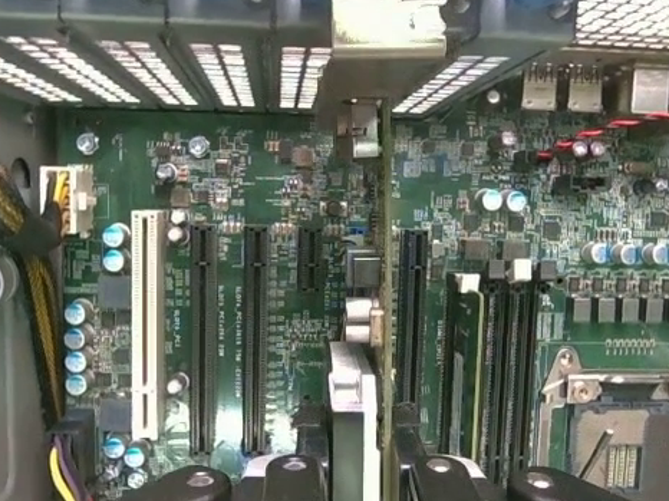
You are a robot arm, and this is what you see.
Estimate depth: the empty processor socket located at <623, 438>. [mm] Number only.
243

Any idea how far the green motherboard located at <266, 200> is from the empty processor socket located at <623, 438> in mm? Number only.
182

Find the distance between the green motherboard located at <266, 200> and the camera. [mm] Number only.
223

I'd like to know the distance between the point at <562, 111> and the point at <467, 259>. [mm] Number only.
71

From this vantage point, how far off is the point at <118, 272> in mm? Number only.
215

What depth would a depth sensor at the camera report for the point at <150, 141> in mm? Number only.
217

What distance separates the point at <564, 336> from the point at <150, 141> in mm? Number only.
187

How far does the camera sit from the point at <562, 111> in mm? Number only.
229

